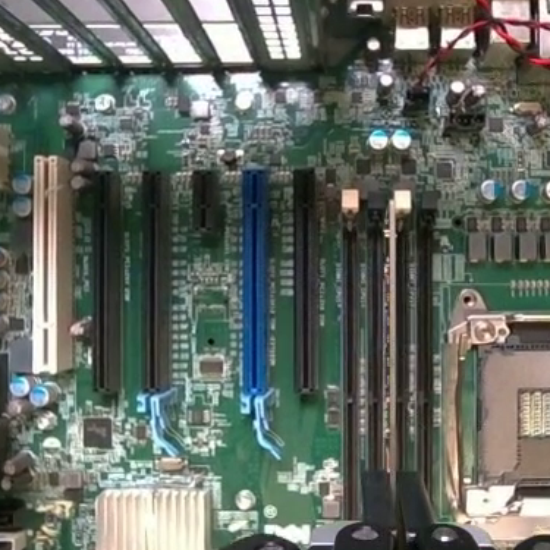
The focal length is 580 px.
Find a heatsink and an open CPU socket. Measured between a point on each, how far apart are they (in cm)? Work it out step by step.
Heatsink: at (148, 530), depth ~ 23.1 cm
Open CPU socket: at (540, 401), depth ~ 23.8 cm
Offset in the image plane ~ 16.8 cm
Depth offset = 23.8 - 23.1 = 0.7 cm
Straight-line distance = sqrt(offset in the image plane**2 + depth offset**2) = sqrt(16.8**2 + 0.7**2) = 16.8 cm
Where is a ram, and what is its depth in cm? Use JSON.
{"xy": [392, 341], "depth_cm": 23.3}
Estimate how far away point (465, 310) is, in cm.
23.9
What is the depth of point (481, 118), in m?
0.233
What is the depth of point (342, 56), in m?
0.241
